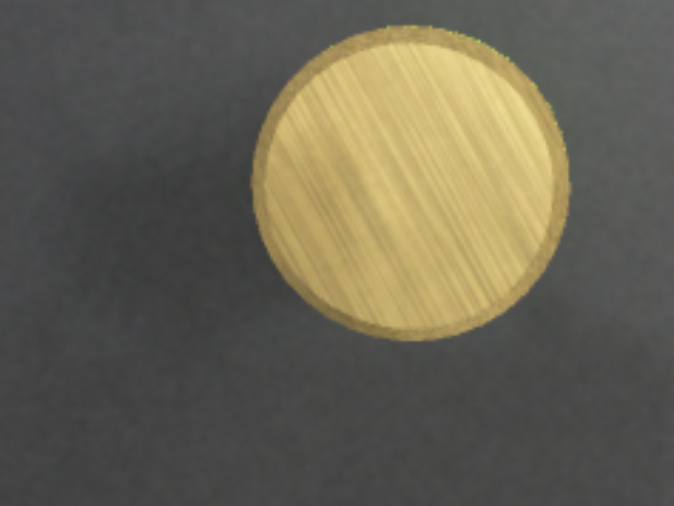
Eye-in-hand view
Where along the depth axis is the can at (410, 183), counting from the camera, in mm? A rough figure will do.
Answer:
219
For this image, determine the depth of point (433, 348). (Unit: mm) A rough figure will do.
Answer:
339
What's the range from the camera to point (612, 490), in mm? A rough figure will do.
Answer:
340
